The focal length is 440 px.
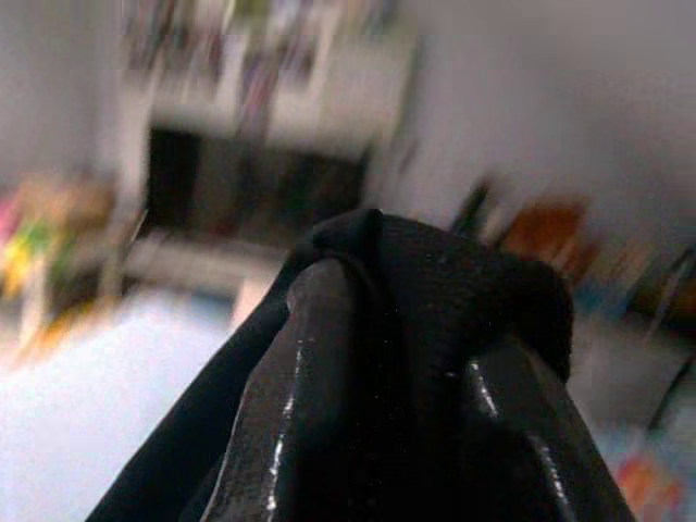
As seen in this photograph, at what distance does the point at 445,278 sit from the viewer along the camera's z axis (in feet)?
0.25

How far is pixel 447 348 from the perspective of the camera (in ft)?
0.22

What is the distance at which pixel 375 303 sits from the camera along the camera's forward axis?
0.260 feet

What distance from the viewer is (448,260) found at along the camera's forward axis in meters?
0.08

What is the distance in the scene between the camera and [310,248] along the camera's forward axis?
106 mm

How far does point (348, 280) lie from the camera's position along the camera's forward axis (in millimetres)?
82

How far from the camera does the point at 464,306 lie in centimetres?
7.0

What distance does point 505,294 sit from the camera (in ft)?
0.24

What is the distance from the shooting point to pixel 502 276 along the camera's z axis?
0.242 feet

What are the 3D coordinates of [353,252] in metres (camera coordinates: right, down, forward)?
(0.001, -0.001, 0.097)
